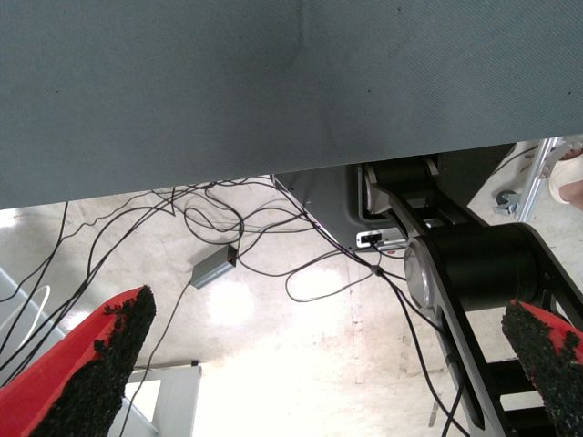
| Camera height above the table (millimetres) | 182 |
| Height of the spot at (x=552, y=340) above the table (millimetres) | 143 |
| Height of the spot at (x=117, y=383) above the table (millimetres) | 142 |
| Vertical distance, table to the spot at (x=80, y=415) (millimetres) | 152 |
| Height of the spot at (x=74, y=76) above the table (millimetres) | 0 |
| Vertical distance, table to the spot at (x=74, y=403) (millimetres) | 151 |
